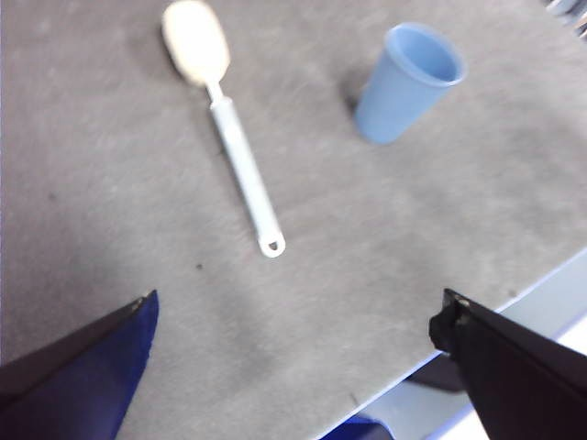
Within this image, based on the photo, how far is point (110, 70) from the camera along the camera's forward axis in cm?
39.7

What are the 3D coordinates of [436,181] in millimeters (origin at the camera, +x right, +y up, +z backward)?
(156, 46, -479)

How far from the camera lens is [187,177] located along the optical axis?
36.9 cm

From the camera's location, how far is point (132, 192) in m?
0.34

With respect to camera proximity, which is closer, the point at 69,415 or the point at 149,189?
the point at 69,415

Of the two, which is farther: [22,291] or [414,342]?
[414,342]

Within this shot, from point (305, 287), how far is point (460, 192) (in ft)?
0.78

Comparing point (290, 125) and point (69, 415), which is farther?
point (290, 125)

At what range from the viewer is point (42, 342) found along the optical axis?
27.2 centimetres

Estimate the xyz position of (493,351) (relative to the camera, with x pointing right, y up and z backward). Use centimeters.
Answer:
(4.8, -3.2, -10.3)

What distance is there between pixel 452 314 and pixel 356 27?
0.54 metres

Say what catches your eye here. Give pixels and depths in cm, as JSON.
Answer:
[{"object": "table", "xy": [110, 183], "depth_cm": 34.1}]

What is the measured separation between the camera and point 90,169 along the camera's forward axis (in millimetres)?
341

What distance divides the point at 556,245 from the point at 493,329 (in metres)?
0.47

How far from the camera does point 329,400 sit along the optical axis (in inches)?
12.47

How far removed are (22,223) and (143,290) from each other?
0.10 meters

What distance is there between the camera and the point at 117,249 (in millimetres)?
317

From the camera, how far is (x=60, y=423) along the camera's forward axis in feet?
0.28
